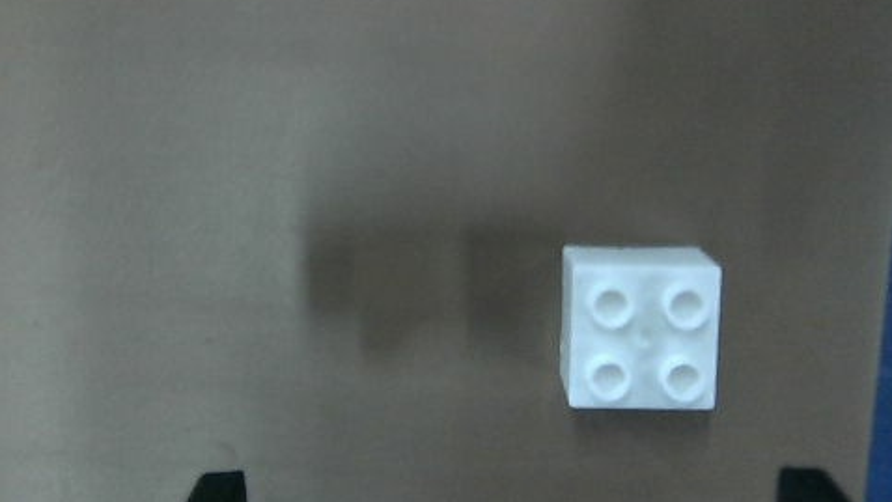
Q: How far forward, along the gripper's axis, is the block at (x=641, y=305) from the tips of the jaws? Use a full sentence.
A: Along the gripper's pointing direction, the block at (x=641, y=305) lies ahead of the fingertips by 0.019 meters.
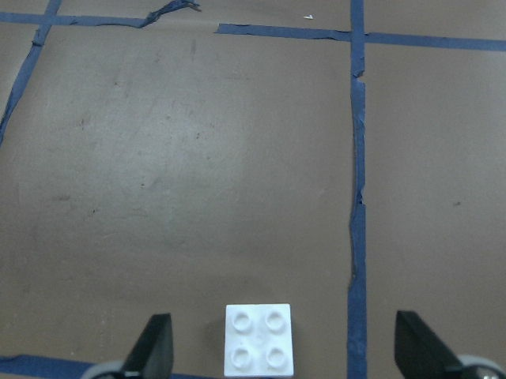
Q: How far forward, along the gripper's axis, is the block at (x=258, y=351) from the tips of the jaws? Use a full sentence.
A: Along the gripper's pointing direction, the block at (x=258, y=351) lies ahead of the fingertips by 0.006 meters.
